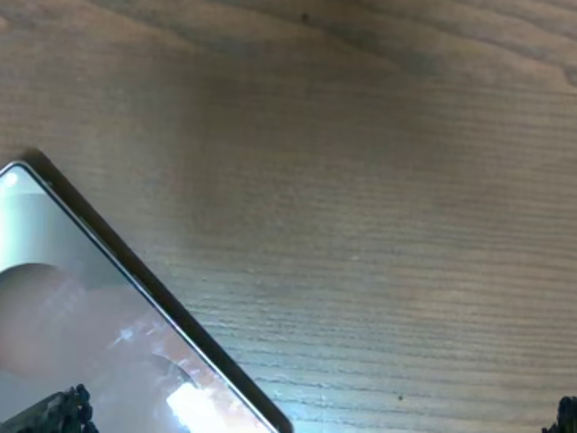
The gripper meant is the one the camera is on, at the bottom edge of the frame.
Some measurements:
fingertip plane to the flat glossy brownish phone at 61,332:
3.7 in
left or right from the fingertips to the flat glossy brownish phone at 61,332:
left
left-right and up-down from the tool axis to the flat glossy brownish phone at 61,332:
left: 4.2 in, then down: 1.9 in
